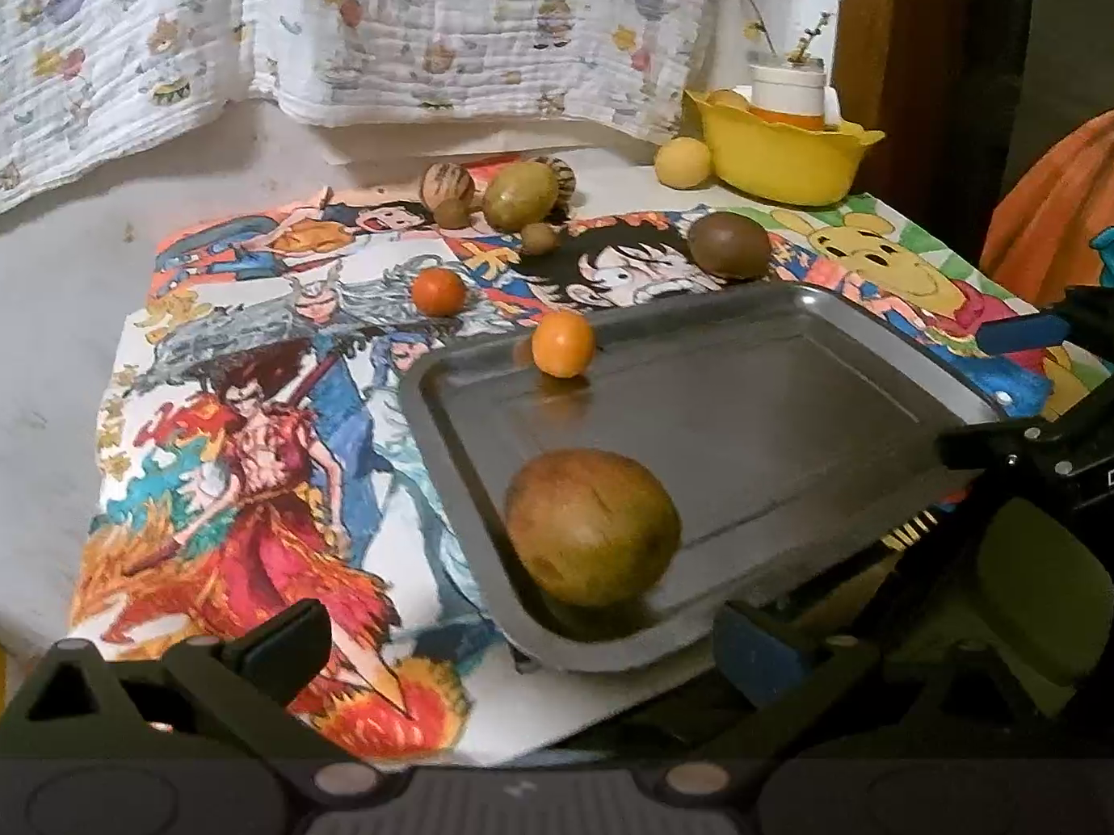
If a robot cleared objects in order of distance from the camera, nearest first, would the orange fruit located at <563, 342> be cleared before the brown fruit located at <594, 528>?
no
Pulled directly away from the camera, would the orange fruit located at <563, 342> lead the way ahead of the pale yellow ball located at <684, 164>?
no
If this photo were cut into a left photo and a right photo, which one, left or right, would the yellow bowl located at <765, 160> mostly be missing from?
left
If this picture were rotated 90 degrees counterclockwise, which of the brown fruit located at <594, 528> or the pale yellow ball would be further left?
the pale yellow ball
